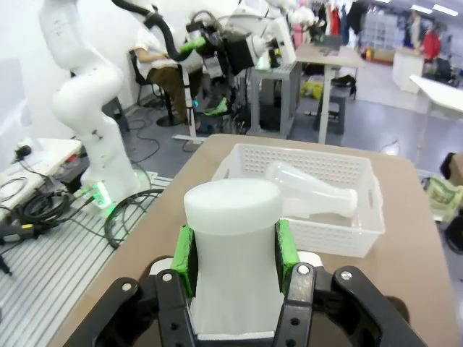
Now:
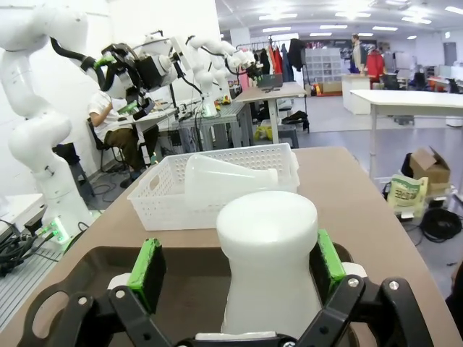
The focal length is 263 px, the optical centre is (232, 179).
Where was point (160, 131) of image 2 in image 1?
[204, 73]
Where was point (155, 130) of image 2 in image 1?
[200, 71]
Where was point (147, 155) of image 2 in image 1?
[189, 97]
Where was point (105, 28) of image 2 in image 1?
out of view
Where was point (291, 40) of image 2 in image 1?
[353, 3]
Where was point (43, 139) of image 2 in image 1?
[93, 100]
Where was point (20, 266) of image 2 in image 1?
[55, 228]
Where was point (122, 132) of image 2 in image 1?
[168, 72]
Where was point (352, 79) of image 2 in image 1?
[406, 55]
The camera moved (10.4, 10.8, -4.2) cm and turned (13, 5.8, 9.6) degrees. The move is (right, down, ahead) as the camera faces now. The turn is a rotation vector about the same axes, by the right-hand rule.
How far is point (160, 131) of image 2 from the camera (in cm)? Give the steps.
Same point in image 1: (204, 73)
Lens distortion: too large to triangulate
Depth ≈ 285.7 cm
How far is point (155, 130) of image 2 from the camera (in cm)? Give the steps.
Same point in image 1: (200, 71)
Lens distortion: too large to triangulate
Depth ≈ 267.8 cm
